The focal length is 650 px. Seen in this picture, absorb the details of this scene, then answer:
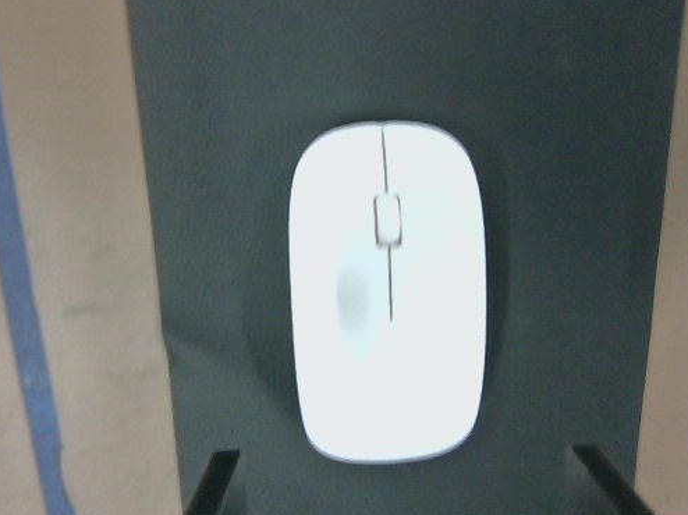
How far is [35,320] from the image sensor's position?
214 millimetres

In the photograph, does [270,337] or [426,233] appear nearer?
[426,233]

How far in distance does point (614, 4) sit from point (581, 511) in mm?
144

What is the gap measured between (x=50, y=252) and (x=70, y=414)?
0.06 meters

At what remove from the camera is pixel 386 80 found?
195mm

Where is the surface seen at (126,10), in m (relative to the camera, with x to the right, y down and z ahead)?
(-0.063, -0.072, 0.188)

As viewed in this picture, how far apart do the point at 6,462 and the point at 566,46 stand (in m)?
0.23

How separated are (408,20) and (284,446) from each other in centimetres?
14.8

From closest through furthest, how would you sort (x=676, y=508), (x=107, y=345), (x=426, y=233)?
(x=426, y=233) < (x=107, y=345) < (x=676, y=508)

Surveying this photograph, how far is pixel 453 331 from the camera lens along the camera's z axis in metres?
0.20

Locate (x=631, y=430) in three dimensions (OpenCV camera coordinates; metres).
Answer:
(0.104, 0.062, 0.233)

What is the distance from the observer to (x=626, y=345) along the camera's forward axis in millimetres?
223

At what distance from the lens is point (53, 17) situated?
0.615 ft

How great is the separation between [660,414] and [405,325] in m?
0.11

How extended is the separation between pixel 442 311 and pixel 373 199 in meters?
0.04

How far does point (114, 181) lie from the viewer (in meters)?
0.20

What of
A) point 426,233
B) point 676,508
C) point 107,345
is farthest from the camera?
point 676,508

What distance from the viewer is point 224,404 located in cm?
22.4

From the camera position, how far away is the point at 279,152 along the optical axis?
200 mm

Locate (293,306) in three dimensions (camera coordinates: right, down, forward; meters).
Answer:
(-0.016, 0.015, 0.200)

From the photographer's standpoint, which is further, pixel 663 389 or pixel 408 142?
pixel 663 389

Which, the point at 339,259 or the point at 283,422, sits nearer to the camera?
the point at 339,259

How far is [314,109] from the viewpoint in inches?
7.77
